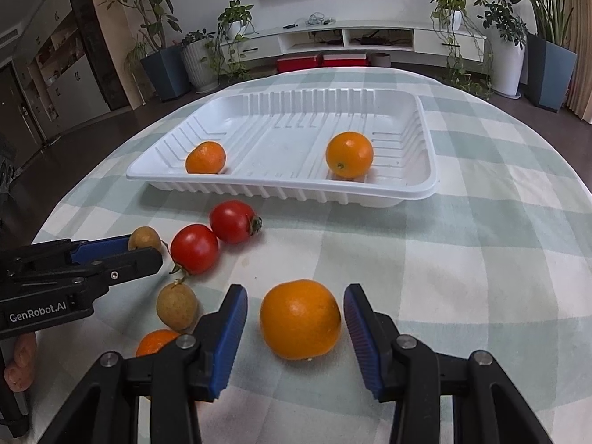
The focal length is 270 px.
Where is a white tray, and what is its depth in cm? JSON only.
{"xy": [275, 137], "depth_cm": 28.2}
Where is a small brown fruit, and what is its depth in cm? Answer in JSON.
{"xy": [177, 305], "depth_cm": 13.2}
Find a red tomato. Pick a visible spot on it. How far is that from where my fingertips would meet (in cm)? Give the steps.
Where the fingertips would meet: pixel (296, 297), depth ≈ 12.9 cm
Red tomato: pixel (236, 222), depth ≈ 16.7 cm
Ahead = object depth − fingertip depth = 16.7 − 12.9 = 3.8 cm
Right of the fingertips ≈ -3.8 cm
Down from the fingertips ≈ -3.7 cm
Total distance = √(ahead² + right² + down²) = √(3.8² + (-3.8)² + (-3.7)²) = 6.5 cm
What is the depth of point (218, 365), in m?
0.062
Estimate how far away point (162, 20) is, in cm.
204.8
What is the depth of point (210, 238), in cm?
16.4
